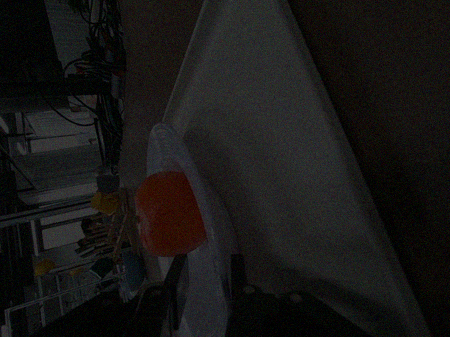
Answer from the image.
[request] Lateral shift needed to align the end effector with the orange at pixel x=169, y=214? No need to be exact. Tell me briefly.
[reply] About 31 mm to the left.
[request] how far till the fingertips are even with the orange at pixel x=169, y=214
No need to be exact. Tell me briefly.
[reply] Still 37 mm.
